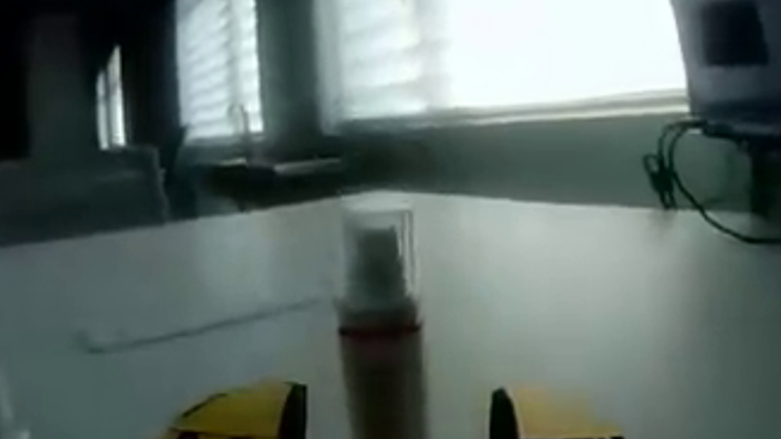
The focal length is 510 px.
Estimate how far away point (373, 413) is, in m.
0.160
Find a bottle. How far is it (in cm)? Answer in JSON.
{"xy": [378, 301], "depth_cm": 16.0}
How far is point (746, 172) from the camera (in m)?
0.848
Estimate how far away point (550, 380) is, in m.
0.259
